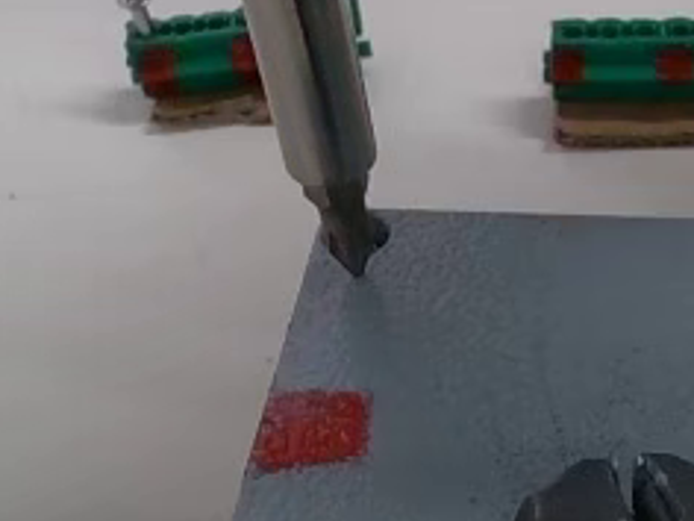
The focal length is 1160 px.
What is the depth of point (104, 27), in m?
0.266
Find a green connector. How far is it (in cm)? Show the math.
Pixel: (604, 57)
Endpoints: (669, 20), (672, 99)
Size in the image = sqrt((672 - 669)^2 + (99 - 20)^2) = 79 px
Physical size: about 1.5 cm
Depth = focal length * physical size / size in the image = 1160 * 1.5 / 79 = 22.0 cm
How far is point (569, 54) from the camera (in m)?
0.221
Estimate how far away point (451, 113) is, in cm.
23.9
